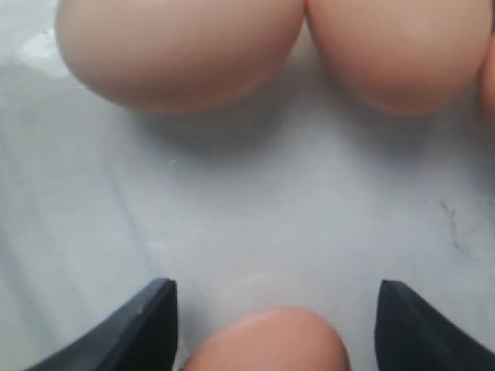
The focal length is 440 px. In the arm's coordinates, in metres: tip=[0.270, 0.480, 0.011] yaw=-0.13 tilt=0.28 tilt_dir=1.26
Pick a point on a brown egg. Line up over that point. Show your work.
Brown egg: at (276, 367)
Spot straight below the gripper: (280, 309)
Offset right in the image ≈ -0.003 m
Offset up in the image ≈ -0.001 m
Image right, in the arm's axes = (cos(yaw), sin(yaw)) = (cos(-0.13), sin(-0.13)) = (0.992, -0.130)
Image up, in the arm's axes = (-sin(yaw), cos(yaw)) = (0.130, 0.992)
Move = offset right × image right + offset up × image up = -0.003 × (0.992, -0.130) + (-0.001) × (0.130, 0.992) = (-0.003, -0.001) m
Target = tip + move = (0.270, 0.480) + (-0.003, -0.001) = (0.267, 0.479) m
Length of the move = √((-0.003)² + (-0.001)²) = 0.003 m
Already lined up (within 0.02 m)? 0.003 < 0.02, so yes
